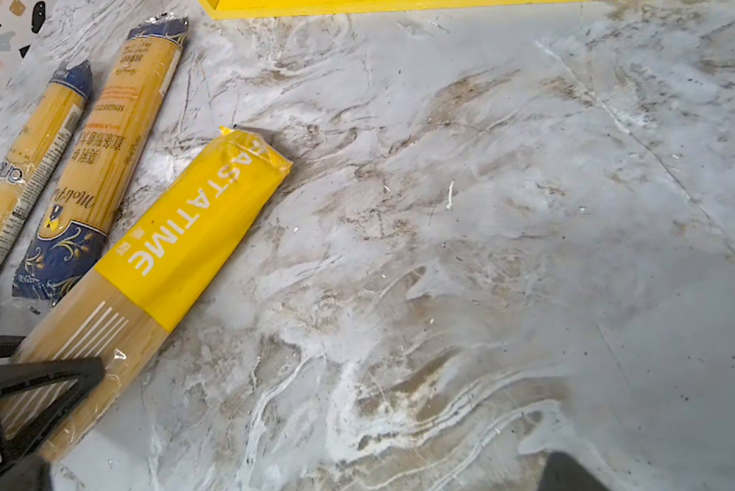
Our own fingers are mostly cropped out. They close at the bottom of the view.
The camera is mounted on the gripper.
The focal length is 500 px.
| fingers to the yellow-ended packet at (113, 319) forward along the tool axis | 7.6 in |
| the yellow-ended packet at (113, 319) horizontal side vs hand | Left |
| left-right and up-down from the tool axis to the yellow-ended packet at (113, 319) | Left 4.6 in; down 4.9 in |
